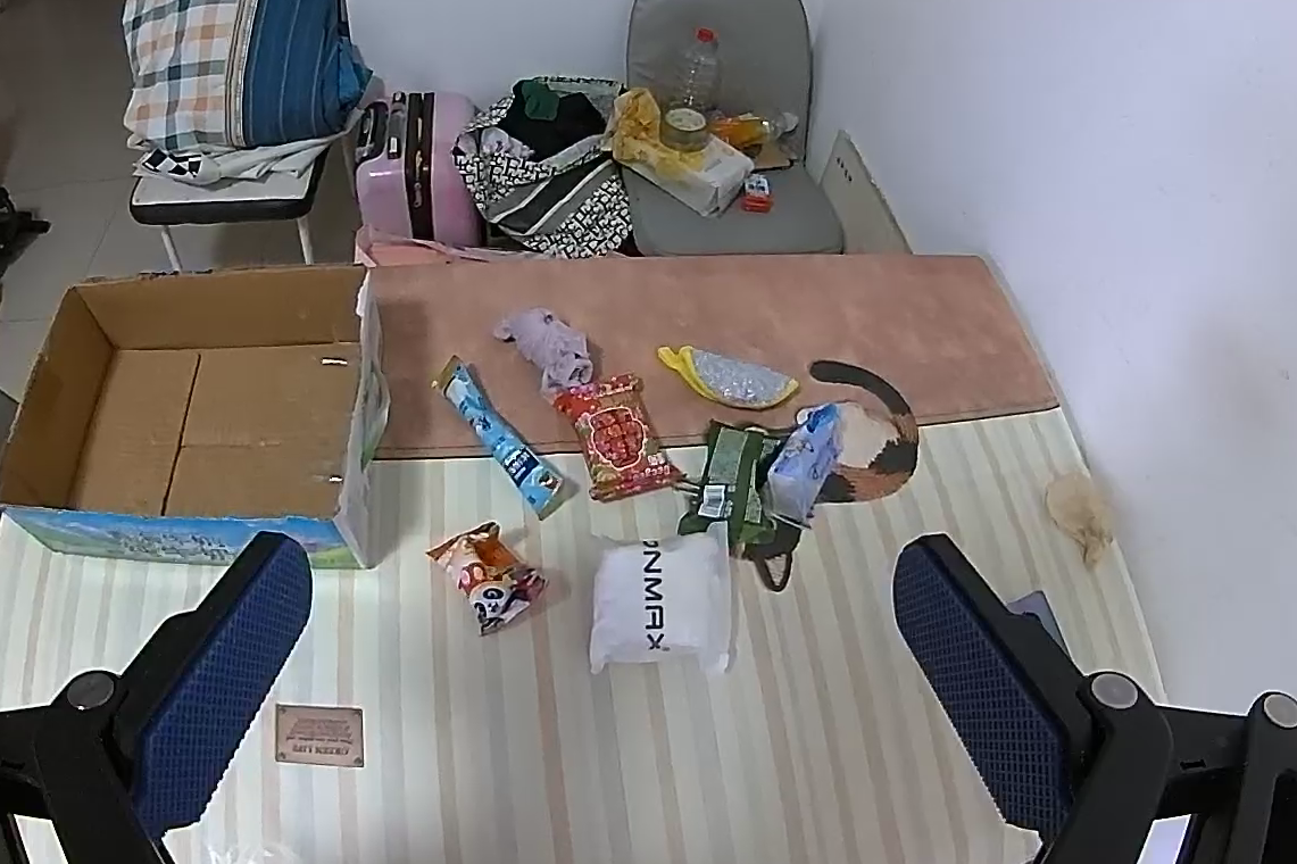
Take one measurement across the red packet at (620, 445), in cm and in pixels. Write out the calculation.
Physical span: about 11.1 cm
Edge pixels: (594, 382), (640, 494)
Apparent span = sqrt((640 - 594)^2 + (494 - 382)^2) = 121 px
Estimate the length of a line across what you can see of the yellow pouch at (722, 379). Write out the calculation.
Physical span: about 13.3 cm
Edge pixels: (659, 362), (791, 398)
Apparent span = sqrt((791 - 659)^2 + (398 - 362)^2) = 137 px
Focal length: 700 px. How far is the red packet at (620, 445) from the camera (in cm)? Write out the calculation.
Depth = focal length * physical span / apparent span = 700 * 11.1 / 121 = 64.2 cm
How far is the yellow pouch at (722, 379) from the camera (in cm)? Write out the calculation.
Depth = focal length * physical span / apparent span = 700 * 13.3 / 137 = 68.0 cm
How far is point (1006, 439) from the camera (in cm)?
66.6
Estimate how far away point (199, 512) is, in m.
0.537
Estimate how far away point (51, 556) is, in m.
0.486
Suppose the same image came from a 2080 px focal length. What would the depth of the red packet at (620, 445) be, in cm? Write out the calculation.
Depth = focal length * physical span / apparent span = 2080 * 11.1 / 121 = 190.8 cm
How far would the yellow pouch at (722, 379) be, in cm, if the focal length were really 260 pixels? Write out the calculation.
Depth = focal length * physical span / apparent span = 260 * 13.3 / 137 = 25.2 cm
